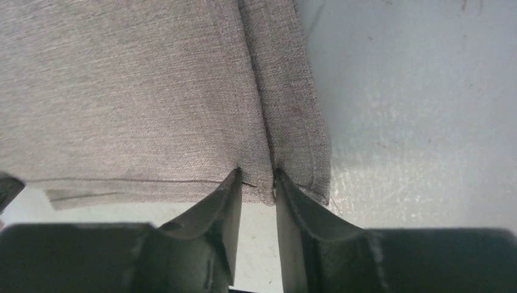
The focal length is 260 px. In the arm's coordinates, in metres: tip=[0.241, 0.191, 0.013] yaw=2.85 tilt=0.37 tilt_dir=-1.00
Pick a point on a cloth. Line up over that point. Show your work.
Cloth: at (158, 94)
Going straight down, the gripper lands at: (257, 176)
Error right in the picture ≈ -0.053 m
Error up in the picture ≈ 0.042 m
Picture right, in the arm's axes = (cos(yaw), sin(yaw)) = (cos(2.85), sin(2.85)) = (-0.958, 0.287)
Picture up, in the arm's axes = (-sin(yaw), cos(yaw)) = (-0.287, -0.958)
Move = error right × picture right + error up × picture up = -0.053 × (-0.958, 0.287) + 0.042 × (-0.287, -0.958) = (0.039, -0.055) m
Target = tip + move = (0.241, 0.191) + (0.039, -0.055) = (0.280, 0.136) m
Distance to move = √(0.039² + (-0.055)²) = 0.067 m
Lined up already (within 0.02 m)? 0.067 ≥ 0.02, so no
